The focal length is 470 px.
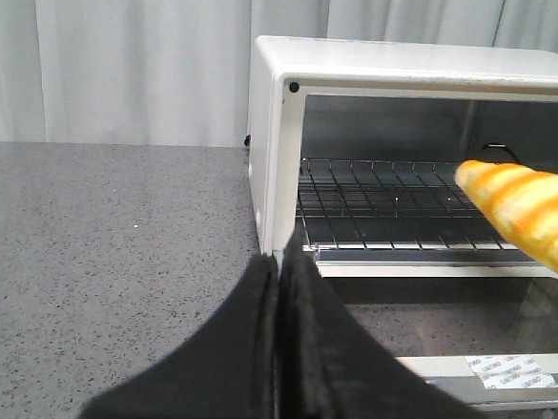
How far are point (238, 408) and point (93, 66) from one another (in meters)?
0.741

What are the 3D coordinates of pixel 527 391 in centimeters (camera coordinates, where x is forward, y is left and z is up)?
(30.5, -15.9, -11.6)

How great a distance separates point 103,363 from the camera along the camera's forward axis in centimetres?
35.1

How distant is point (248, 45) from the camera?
0.712 meters

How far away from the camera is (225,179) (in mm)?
664

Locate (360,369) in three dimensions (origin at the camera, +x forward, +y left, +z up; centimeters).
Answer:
(6.9, -1.2, -2.3)

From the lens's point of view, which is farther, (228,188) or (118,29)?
(118,29)

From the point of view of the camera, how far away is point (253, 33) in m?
0.688

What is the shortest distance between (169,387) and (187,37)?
70.9 cm

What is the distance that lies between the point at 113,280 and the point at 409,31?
54.3 cm

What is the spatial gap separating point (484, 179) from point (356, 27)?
0.395 m

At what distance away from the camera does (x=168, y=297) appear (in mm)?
423

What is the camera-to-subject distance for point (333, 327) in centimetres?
8.2

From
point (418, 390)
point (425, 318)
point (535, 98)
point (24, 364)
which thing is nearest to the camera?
point (418, 390)

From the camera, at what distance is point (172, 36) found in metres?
0.697

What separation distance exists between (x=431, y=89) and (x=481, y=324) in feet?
0.681

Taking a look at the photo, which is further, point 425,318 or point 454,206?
point 454,206

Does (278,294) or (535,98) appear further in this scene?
(535,98)

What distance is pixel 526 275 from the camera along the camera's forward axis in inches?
16.59

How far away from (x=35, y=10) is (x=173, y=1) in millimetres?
192

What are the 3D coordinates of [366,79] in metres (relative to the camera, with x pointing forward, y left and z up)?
(0.347, -0.066, 0.098)

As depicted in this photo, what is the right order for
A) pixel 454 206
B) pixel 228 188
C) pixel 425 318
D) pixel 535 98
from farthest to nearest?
pixel 228 188 > pixel 454 206 > pixel 425 318 > pixel 535 98

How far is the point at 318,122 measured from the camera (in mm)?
601
